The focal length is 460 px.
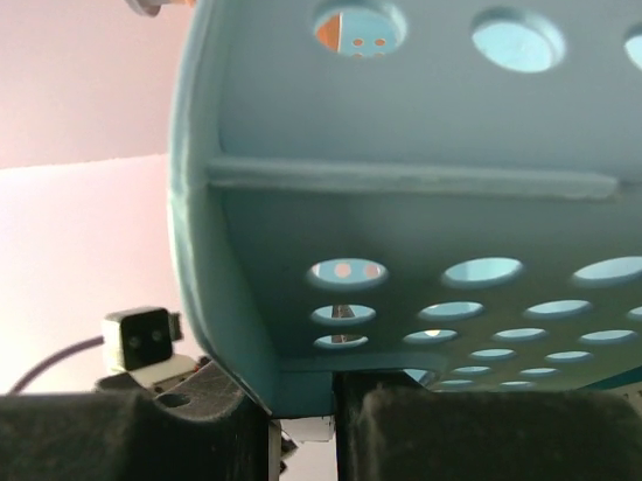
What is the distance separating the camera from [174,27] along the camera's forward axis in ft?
2.263

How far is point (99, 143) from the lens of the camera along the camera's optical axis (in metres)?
0.918

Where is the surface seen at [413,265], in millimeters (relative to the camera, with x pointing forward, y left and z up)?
(64, -13, -4)

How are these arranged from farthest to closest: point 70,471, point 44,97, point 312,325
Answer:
point 44,97, point 312,325, point 70,471

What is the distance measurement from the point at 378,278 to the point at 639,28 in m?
0.047

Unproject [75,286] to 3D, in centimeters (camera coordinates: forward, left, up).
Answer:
(87.3, 46.6, -8.8)

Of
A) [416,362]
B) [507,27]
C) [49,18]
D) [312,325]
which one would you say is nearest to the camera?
[507,27]

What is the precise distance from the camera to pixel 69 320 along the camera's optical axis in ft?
2.785

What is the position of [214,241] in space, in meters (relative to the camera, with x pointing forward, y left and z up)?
(0.052, 0.012, 0.000)

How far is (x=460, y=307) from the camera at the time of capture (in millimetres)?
81

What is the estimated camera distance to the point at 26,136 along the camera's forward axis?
0.878 metres

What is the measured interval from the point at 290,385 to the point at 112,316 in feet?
0.922

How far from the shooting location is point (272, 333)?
0.278 ft

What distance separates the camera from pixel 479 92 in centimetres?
5.2

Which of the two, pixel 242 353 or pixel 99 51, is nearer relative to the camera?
pixel 242 353

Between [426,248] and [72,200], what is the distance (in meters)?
1.022

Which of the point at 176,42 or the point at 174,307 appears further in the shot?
the point at 174,307

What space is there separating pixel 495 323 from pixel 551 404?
0.059m

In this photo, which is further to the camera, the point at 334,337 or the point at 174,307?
the point at 174,307

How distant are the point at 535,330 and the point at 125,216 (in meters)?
0.944

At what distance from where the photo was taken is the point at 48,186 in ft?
3.106

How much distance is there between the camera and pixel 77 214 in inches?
36.47

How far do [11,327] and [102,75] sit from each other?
485 millimetres
